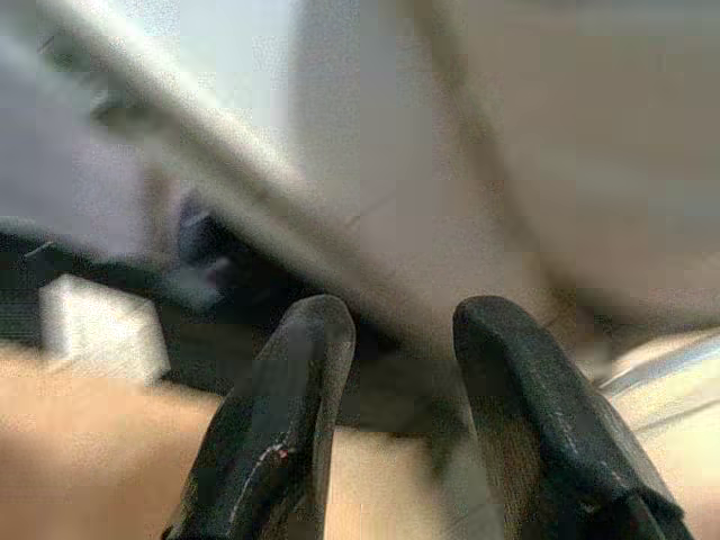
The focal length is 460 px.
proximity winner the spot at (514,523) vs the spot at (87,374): spot at (514,523)
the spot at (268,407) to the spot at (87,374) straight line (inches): 7.4
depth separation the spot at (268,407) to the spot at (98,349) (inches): 6.3
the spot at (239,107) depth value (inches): 11.7
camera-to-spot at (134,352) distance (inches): 9.4
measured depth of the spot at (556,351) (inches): 2.8
